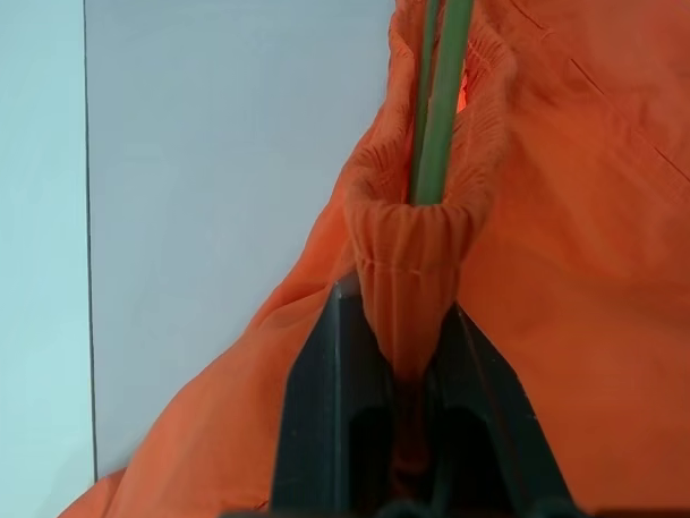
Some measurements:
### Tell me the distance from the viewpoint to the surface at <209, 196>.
26.2 cm.

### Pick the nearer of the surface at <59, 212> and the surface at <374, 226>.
The surface at <374, 226>.

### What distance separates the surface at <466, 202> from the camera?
6.4 cm.

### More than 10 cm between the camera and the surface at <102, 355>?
Yes.

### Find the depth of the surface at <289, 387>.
6.2 cm.

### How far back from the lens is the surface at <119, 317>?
26.0 cm.

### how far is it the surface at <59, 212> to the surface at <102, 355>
10.4 cm.

